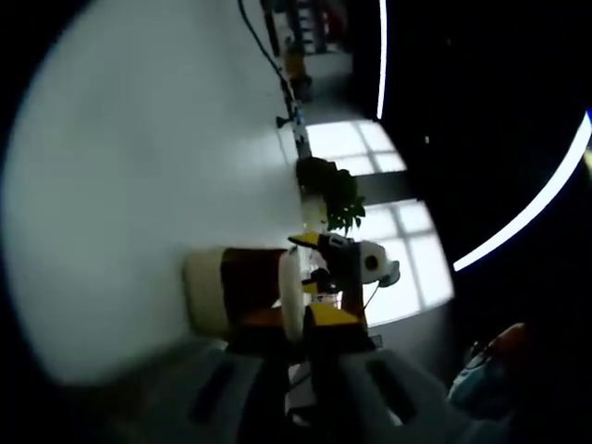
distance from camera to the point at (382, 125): 3743 mm
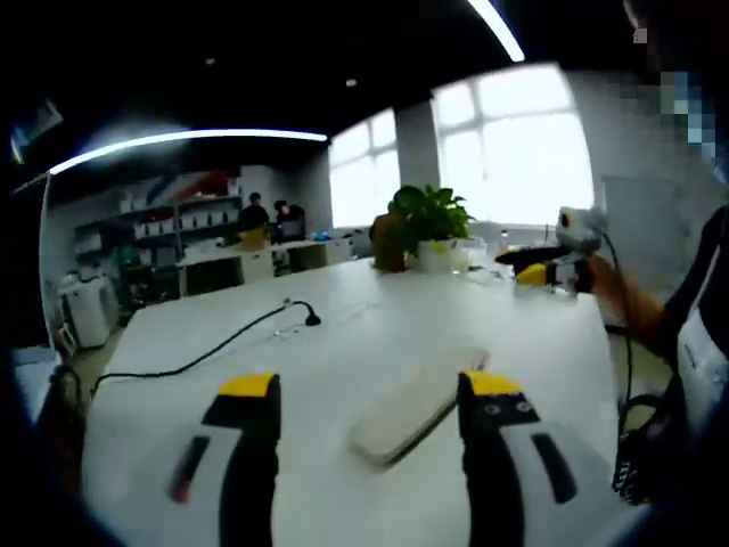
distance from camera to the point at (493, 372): 302 mm
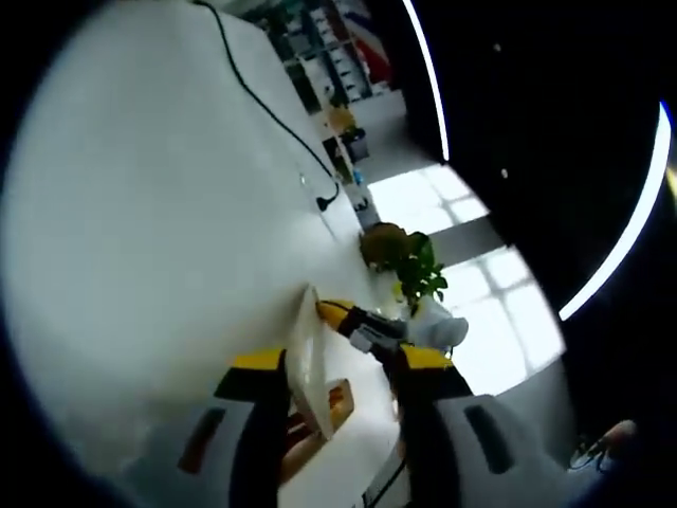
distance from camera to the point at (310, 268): 364 mm
